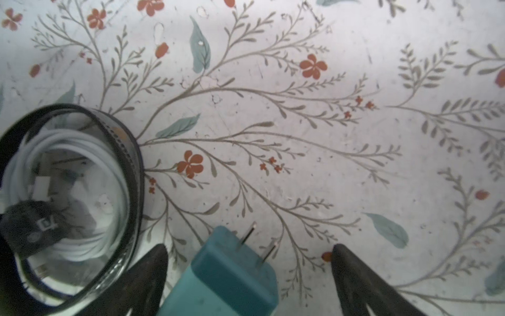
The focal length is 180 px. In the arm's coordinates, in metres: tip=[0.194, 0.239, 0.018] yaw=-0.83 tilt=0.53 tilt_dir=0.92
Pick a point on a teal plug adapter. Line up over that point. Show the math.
Teal plug adapter: pixel (226, 273)
Where the gripper would land: (251, 255)
Error right in the picture ≈ -0.008 m
Error up in the picture ≈ 0.003 m
Picture right, in the arm's axes = (cos(yaw), sin(yaw)) = (cos(-0.83), sin(-0.83)) = (0.675, -0.738)
Picture up, in the arm's axes = (-sin(yaw), cos(yaw)) = (0.738, 0.675)
Move = error right * picture right + error up * picture up = -0.008 * (0.675, -0.738) + 0.003 * (0.738, 0.675) = (-0.003, 0.008) m
Goal = tip + move = (0.194, 0.239) + (-0.003, 0.008) = (0.191, 0.247) m
Length of the move = sqrt((-0.003)^2 + 0.008^2) = 0.009 m
Lined up before moving (within 0.02 m)? 0.009 < 0.02, so yes
